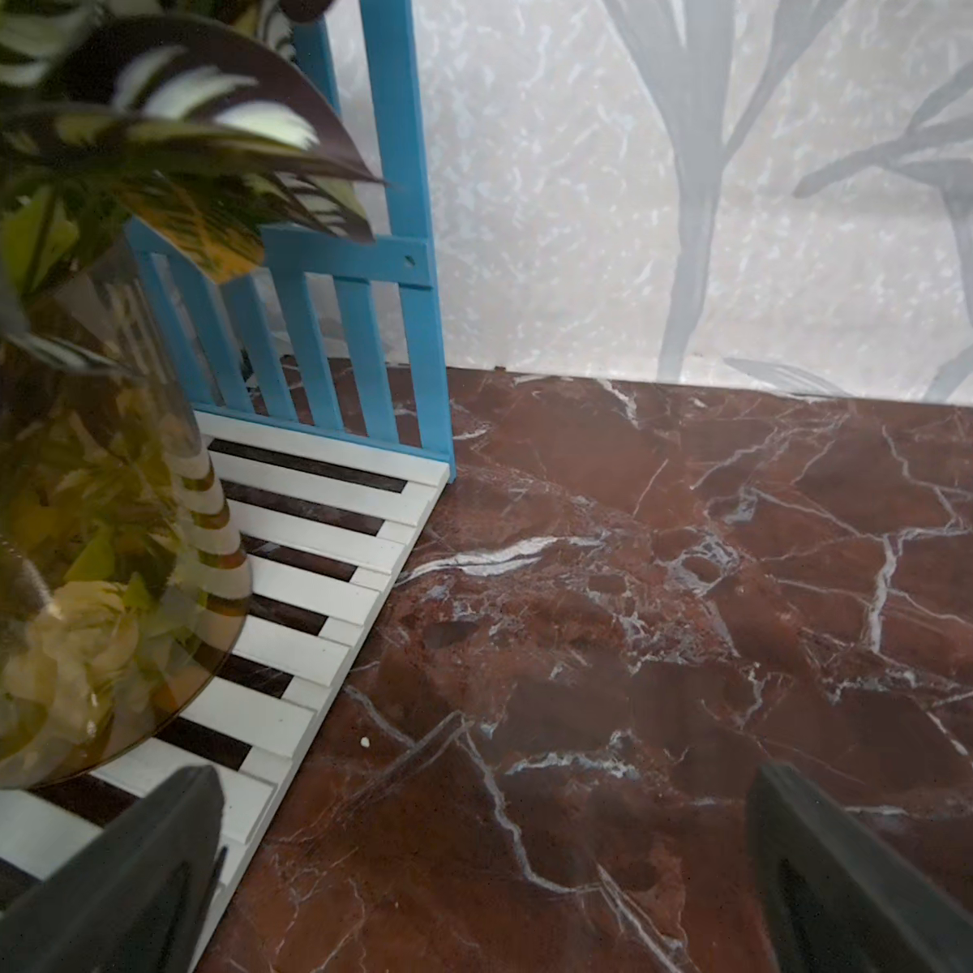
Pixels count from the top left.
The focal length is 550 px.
Along the approach direction, how far is the blue-and-white slatted stand @ <323, 477> past the fingertips (mm)? Answer: 240 mm.
Could you work out how far sideways the hand must move to line up with the blue-and-white slatted stand @ <323, 477> (mm)? Answer: 96 mm to the left.
